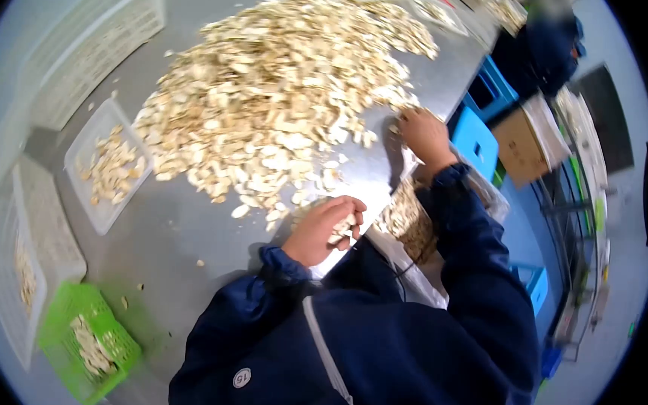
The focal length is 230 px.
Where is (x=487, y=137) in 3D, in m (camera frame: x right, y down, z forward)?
(0.748, -0.282, 0.827)

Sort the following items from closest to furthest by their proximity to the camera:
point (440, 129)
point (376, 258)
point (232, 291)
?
point (232, 291) → point (440, 129) → point (376, 258)

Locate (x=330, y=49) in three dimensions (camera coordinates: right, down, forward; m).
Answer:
(0.018, -0.311, 0.399)

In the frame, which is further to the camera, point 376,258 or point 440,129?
point 376,258

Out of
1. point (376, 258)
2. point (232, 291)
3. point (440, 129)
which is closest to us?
point (232, 291)

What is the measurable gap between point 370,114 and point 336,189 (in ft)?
0.61

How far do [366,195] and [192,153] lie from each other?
332 millimetres

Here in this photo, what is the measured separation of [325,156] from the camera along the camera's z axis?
425 millimetres

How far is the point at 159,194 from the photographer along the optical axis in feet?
1.15

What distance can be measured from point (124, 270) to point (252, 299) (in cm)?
28.1

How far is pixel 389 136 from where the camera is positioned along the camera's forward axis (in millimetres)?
467

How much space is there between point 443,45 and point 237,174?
0.76 m

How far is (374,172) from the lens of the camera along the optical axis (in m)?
0.44

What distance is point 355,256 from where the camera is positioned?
45.7cm

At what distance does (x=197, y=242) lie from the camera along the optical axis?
0.36m

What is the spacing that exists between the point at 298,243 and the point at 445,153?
30.3 centimetres

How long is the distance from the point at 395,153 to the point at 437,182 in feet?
0.43

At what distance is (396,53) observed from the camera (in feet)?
1.68

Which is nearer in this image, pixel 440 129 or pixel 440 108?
pixel 440 129

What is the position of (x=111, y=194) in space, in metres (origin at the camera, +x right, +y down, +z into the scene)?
(-0.420, -0.010, 0.314)

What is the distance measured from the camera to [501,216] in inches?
21.90

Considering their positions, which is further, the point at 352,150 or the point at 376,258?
the point at 376,258

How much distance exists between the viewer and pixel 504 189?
1350mm
